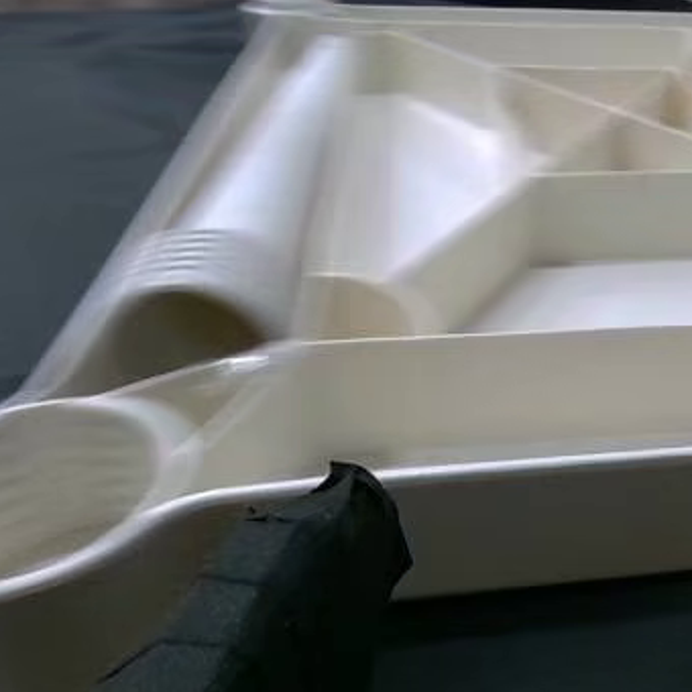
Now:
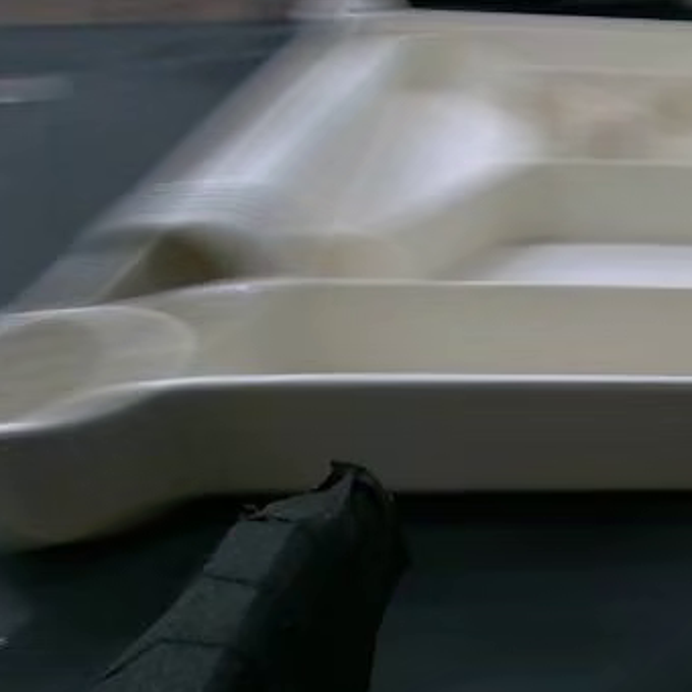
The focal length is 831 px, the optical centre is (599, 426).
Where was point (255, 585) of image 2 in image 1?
on the gripper
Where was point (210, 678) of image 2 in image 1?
on the gripper
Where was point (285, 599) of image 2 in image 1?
on the gripper
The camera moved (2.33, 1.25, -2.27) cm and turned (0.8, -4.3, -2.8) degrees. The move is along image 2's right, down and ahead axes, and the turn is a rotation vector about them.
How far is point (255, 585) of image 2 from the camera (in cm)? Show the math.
Match in image 1: it moves with the camera, so can't triangulate
Depth ≈ 6.9 cm
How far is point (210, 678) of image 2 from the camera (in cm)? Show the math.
Match in image 1: it moves with the camera, so can't triangulate
Depth ≈ 6.0 cm
